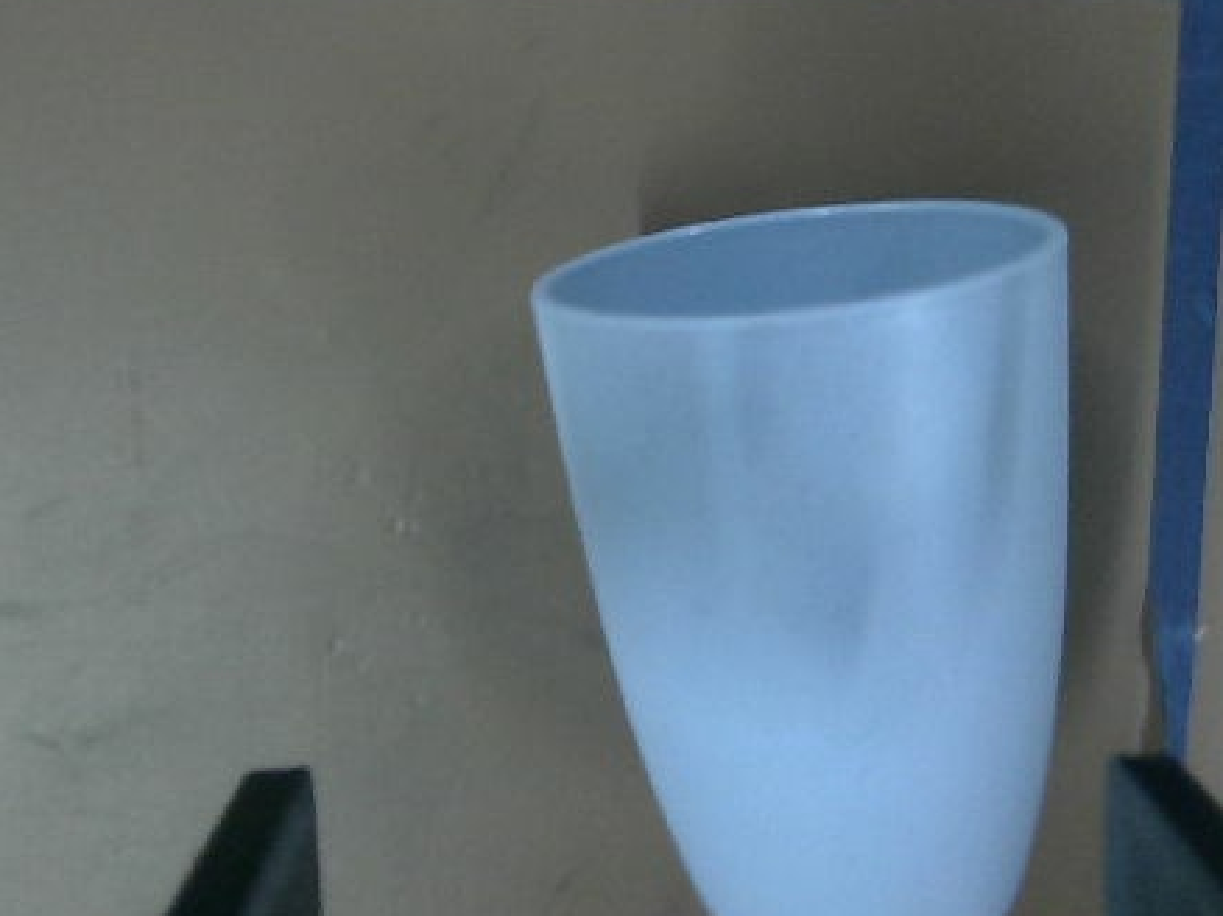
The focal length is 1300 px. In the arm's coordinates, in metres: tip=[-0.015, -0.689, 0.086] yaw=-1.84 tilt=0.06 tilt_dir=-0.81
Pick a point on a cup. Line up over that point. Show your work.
Cup: pixel (825, 601)
Spot straight below the gripper: (687, 725)
Gap right in the picture ~ 0.017 m
Gap up in the picture ~ 0.020 m
Picture right, in the arm's axes = (cos(yaw), sin(yaw)) = (cos(-1.84), sin(-1.84)) = (-0.266, -0.964)
Picture up, in the arm's axes = (-sin(yaw), cos(yaw)) = (0.964, -0.266)
Move = gap right * picture right + gap up * picture up = 0.017 * (-0.266, -0.964) + 0.020 * (0.964, -0.266) = (0.015, -0.022) m
Goal = tip + move = (-0.015, -0.689) + (0.015, -0.022) = (0.000, -0.711) m
Distance to move = sqrt(0.015**2 + (-0.022)**2) = 0.027 m
Already lined up (within 0.02 m)? 0.027 >= 0.02, so no
